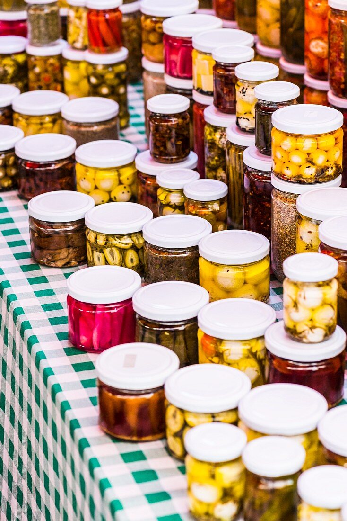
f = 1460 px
Input: how wide the short jar near (170, 317) is, in meters? Format: JSON
Output: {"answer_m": 0.08}
Input: How far from the camera would you say the jar lid near (282, 409) is, in meters? Format: JSON
Output: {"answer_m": 1.41}
Input: open gripper how much for the jar of pink pickled turnip near (102, 307), in meters? Format: JSON
Output: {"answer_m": 0.08}
Input: longest dimension the jar lid near (282, 409)
[meters] Format: JSON
Output: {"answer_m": 0.09}
